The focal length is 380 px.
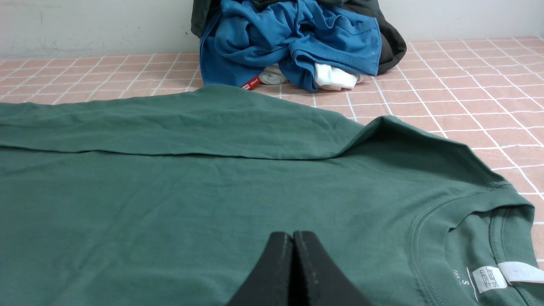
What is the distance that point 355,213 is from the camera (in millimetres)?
353

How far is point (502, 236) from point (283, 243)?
0.285 metres

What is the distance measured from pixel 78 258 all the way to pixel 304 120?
282 millimetres

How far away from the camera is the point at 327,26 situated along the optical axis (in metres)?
0.545

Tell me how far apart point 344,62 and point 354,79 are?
0.033m

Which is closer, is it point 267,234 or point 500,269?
point 500,269

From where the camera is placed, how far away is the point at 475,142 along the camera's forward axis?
448 millimetres

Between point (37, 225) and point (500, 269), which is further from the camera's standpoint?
point (37, 225)

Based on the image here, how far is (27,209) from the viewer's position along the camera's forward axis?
0.373 m

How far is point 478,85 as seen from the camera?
1.889ft

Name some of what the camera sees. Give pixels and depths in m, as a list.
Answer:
- ribbed neckline (459, 212): 0.343 m

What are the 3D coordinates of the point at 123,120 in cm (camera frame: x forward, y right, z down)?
(49.4, -20.1, -5.1)

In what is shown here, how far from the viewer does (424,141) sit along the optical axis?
1.317 ft

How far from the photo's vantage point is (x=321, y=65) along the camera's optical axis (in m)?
0.543

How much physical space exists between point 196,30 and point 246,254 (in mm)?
401

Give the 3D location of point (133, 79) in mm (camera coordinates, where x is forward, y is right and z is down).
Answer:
(642, -243, -134)

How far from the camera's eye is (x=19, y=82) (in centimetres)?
65.2

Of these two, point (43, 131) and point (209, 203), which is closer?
point (209, 203)
